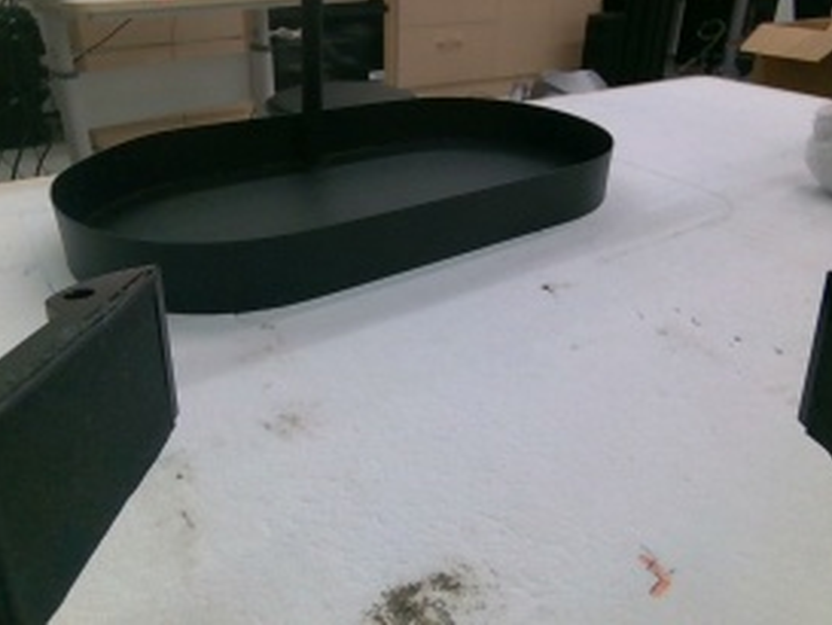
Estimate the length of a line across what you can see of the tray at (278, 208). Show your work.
True span ≈ 25.5 cm
Edge pixels: (64, 240), (608, 166)
Apparent span = sqrt((608 - 64)^2 + (240 - 166)^2) = 549 px
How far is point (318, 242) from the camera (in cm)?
25.4
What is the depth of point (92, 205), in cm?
31.9
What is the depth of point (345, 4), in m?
2.826
